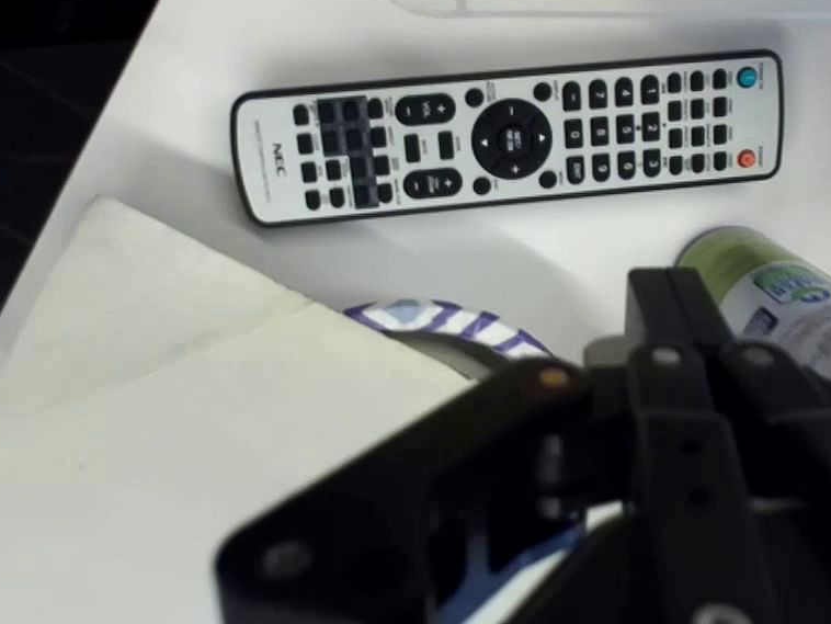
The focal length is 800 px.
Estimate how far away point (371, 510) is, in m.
0.093
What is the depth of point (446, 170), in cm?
30.7
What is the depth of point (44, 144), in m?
0.929
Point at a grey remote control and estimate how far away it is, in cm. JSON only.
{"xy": [477, 139], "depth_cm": 30.7}
